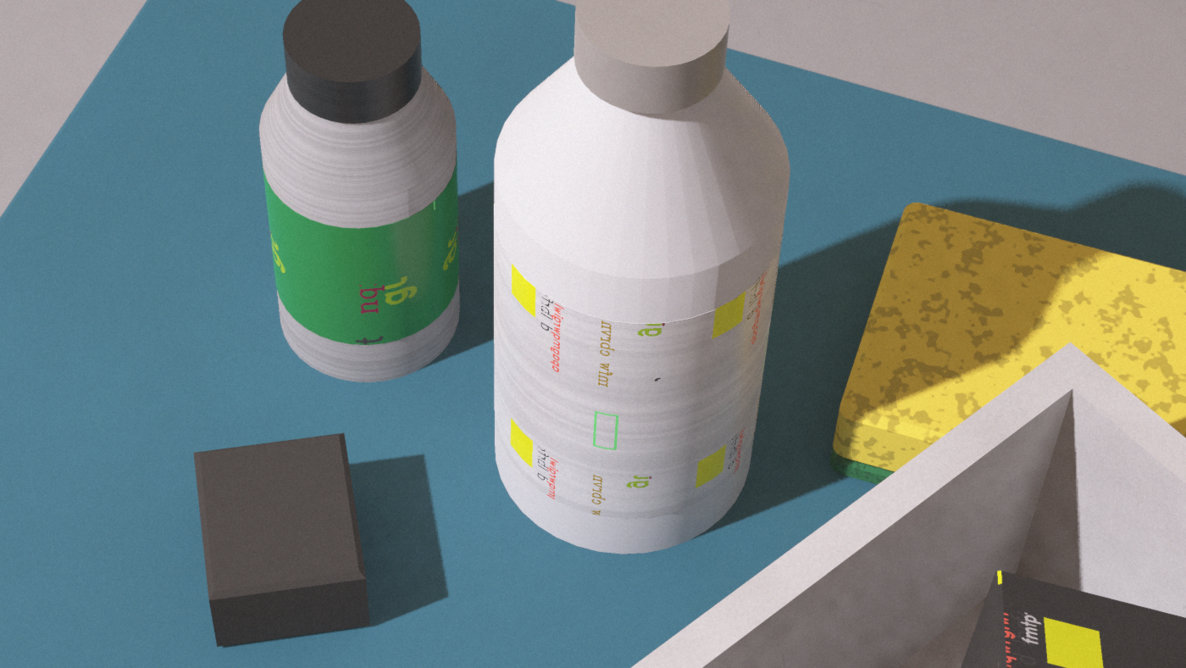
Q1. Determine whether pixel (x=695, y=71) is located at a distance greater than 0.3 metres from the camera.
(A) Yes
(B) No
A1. A

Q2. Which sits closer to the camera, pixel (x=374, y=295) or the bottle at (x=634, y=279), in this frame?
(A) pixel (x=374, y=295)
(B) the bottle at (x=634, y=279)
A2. B

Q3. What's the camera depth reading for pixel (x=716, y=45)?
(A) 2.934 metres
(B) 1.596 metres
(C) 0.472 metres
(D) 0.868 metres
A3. C

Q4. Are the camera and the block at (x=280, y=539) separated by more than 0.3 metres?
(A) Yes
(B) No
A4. A

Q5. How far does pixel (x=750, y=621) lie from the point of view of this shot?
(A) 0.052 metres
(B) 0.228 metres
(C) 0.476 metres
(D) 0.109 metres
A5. C

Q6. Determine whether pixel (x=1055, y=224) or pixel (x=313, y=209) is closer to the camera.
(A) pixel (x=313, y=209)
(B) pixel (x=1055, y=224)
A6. A

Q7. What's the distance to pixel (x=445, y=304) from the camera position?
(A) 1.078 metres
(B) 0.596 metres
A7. B

